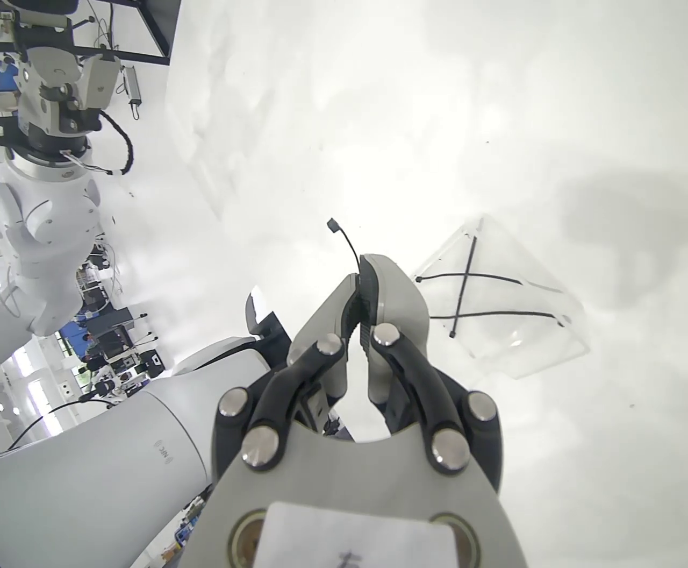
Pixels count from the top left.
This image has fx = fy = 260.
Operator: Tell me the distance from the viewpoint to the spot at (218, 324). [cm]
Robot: 216.7
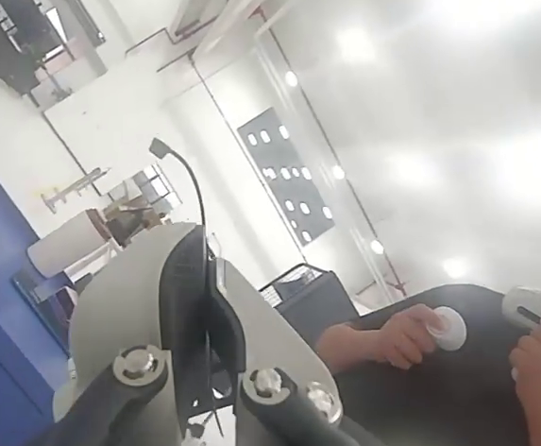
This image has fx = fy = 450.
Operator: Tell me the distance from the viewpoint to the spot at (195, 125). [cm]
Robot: 726.1
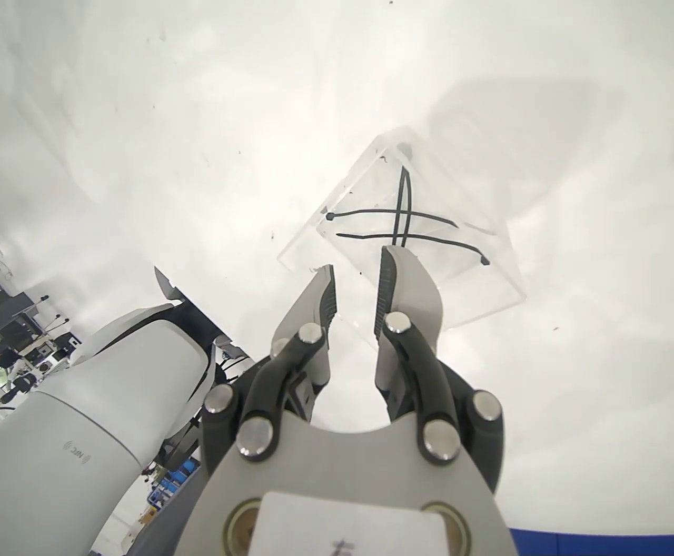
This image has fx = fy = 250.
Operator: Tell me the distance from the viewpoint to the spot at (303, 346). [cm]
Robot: 8.3
